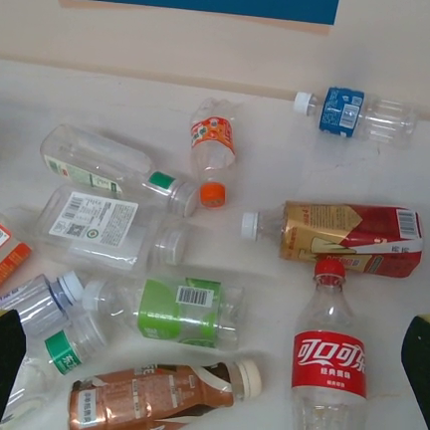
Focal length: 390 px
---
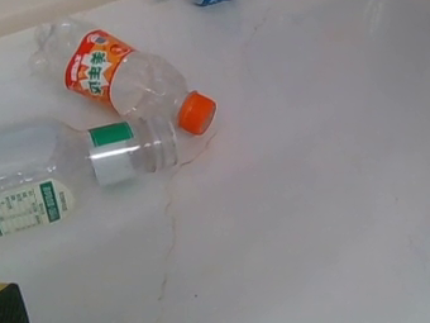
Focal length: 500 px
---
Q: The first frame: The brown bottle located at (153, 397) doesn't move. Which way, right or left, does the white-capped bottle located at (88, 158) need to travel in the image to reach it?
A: right
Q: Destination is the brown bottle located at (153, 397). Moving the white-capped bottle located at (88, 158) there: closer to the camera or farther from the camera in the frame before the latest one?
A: closer
